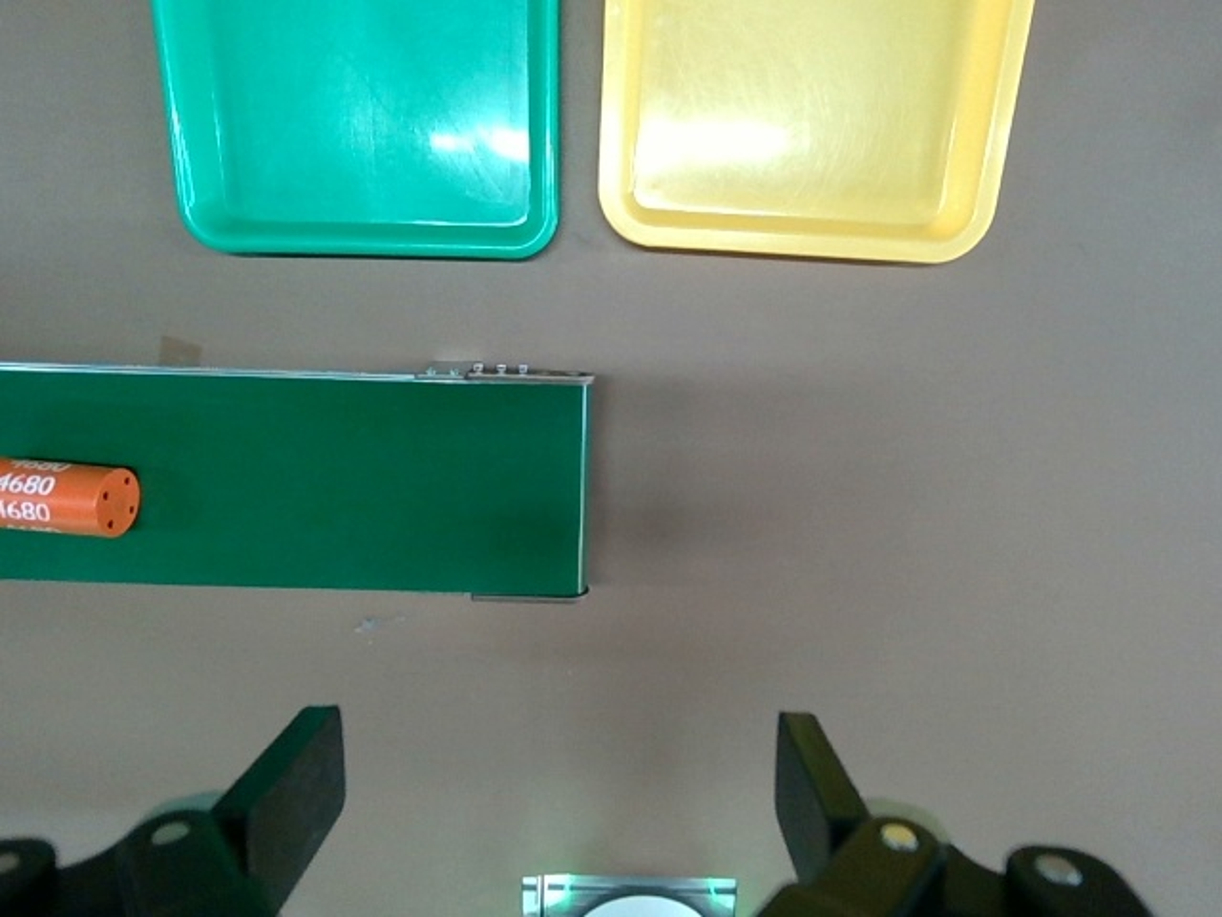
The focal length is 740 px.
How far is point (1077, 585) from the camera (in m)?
0.595
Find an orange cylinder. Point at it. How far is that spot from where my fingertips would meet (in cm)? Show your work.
Where the fingertips would meet: at (567, 731), depth ≈ 16.4 cm
Orange cylinder: at (62, 497), depth ≈ 46.2 cm
Forward = object depth − fingertip depth = 46.2 − 16.4 = 29.8 cm
Right of the fingertips ≈ -33.9 cm
Down from the fingertips ≈ -3.7 cm
Distance = √(forward² + right² + down²) = √(29.8² + (-33.9)² + (-3.7)²) = 45.3 cm
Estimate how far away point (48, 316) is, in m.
0.533
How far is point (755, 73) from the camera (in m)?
0.488
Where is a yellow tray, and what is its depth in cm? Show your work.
Position in the image: (825, 128)
Edges: (602, 130), (1009, 130)
Size in the image = 1009 − 602 = 407 px
Real size ≈ 26.6 cm
Distance = focal length × real size / size in the image = 740 × 26.6 / 407 = 48.4 cm
